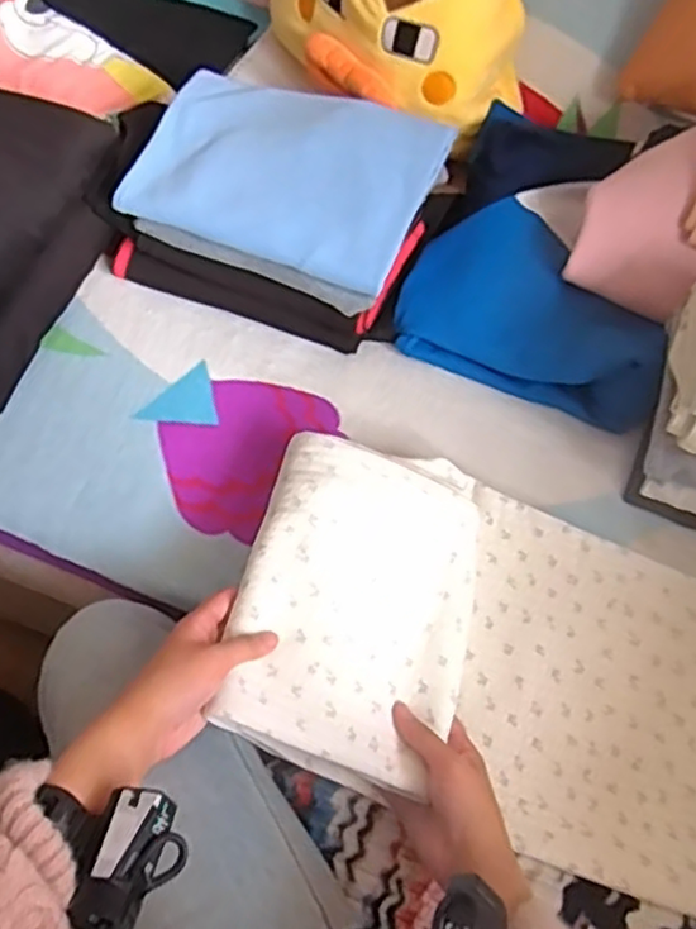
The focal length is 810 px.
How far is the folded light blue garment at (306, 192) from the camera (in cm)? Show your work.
Opposite edges: (158, 122), (411, 225)
Actual size ~ 24.5 cm
Size in the image = sqrt((411 - 158)**2 + (225 - 122)**2) = 273 px
Distance from the camera = focal length * actual size / size in the image = 810 * 24.5 / 273 = 72.7 cm
